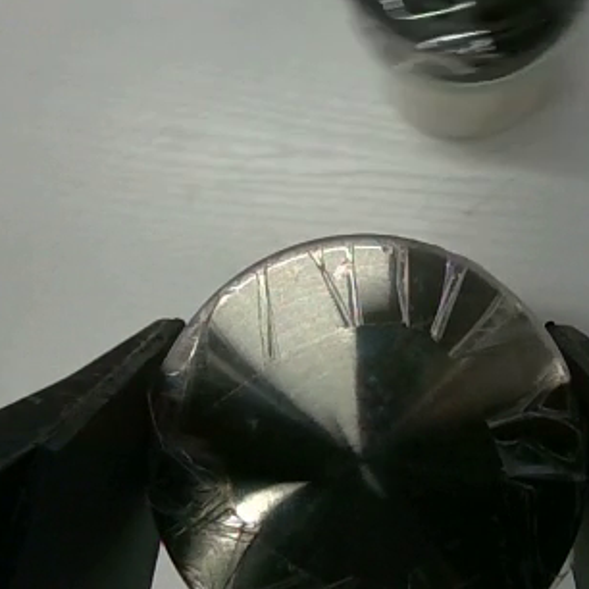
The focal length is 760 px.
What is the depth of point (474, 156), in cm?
26.7
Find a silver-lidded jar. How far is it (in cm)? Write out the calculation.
Position in the image: (370, 480)
Edge pixels: (160, 459), (582, 459)
Span in pixels = 582 - 160 = 422 px
Real span ≈ 6.0 cm
Distance = focal length × real span / span in pixels = 760 × 6.0 / 422 = 10.8 cm
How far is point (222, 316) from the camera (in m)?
0.111
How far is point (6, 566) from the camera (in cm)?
7.7
